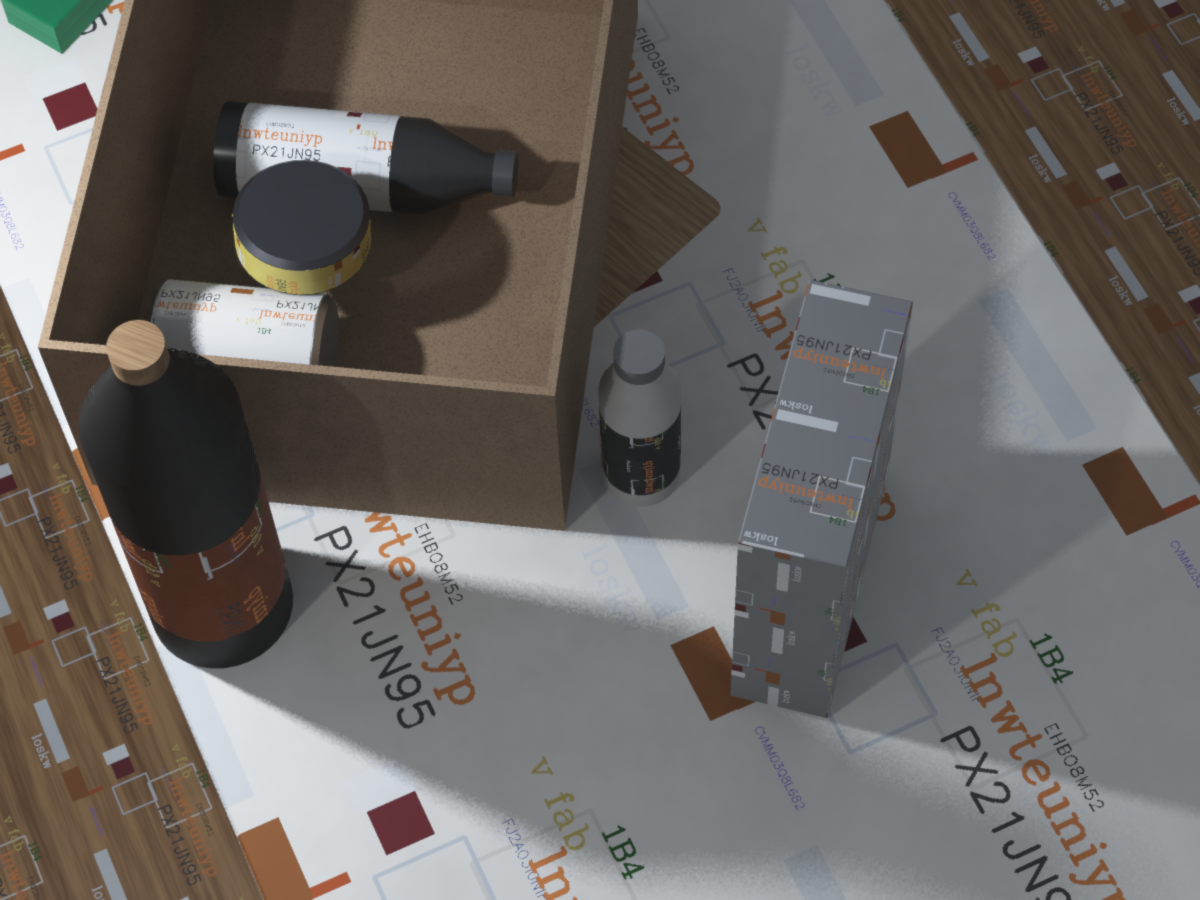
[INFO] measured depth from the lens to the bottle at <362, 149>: 178 cm
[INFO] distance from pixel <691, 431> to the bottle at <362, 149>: 28 cm
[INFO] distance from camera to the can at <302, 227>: 171 cm
